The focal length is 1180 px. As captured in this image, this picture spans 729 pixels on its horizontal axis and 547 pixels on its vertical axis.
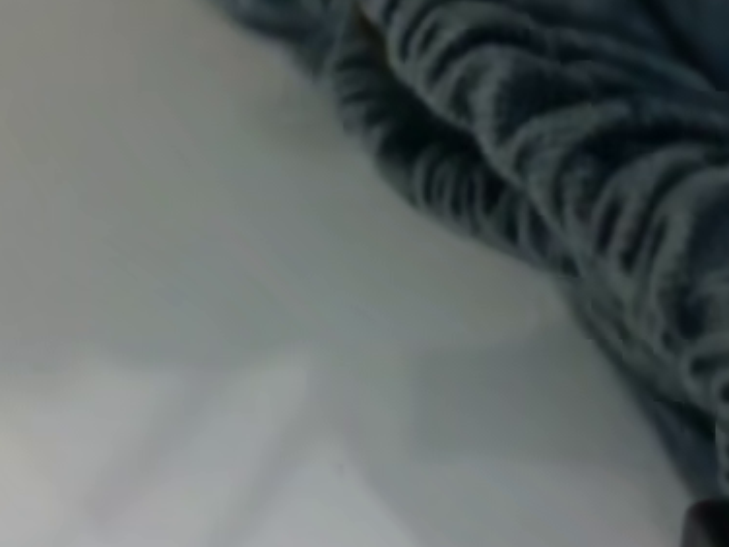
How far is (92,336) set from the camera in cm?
28.9

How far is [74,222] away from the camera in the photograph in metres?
0.283

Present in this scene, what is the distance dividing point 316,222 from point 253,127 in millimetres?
28

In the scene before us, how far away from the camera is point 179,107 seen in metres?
0.285

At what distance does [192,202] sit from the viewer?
0.290 metres

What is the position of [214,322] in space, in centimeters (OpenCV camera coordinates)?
(-3.7, 1.2, 29.4)

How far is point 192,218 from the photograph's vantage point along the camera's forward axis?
29.1 cm

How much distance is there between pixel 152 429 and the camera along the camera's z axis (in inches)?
11.59

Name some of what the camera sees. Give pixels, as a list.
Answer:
- gathered dark blue denim waistband (654, 214)

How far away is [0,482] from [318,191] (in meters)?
0.105

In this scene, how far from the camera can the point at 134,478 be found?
0.294 m

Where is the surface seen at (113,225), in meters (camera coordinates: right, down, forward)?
(-0.060, -0.011, 0.286)

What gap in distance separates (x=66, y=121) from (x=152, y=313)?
0.050 metres

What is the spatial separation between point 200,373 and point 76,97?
0.073 meters

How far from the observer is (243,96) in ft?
0.948
